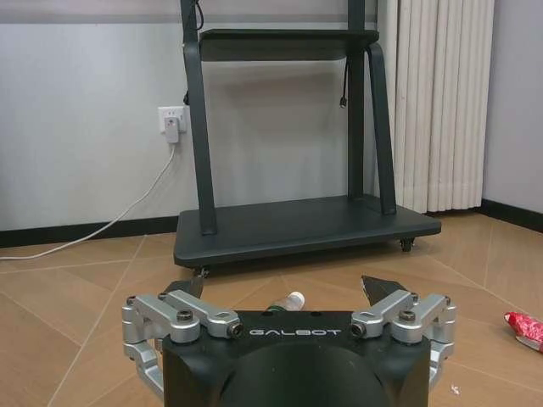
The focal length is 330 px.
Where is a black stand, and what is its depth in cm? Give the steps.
Pixel: (234, 233)
Endpoints: (307, 30), (307, 251)
Size in pixels = 251 - 30 = 221 px
Real size ≈ 54.4 cm
Distance from the camera = focal length × real size / size in pixels = 330 × 54.4 / 221 = 81.2 cm
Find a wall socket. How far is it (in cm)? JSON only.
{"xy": [166, 112], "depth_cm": 110.4}
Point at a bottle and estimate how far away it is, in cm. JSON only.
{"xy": [293, 303], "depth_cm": 61.7}
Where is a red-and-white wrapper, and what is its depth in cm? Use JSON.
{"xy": [529, 328], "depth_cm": 53.3}
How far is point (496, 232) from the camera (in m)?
1.037
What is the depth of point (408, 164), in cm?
112.6
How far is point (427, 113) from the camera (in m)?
1.110
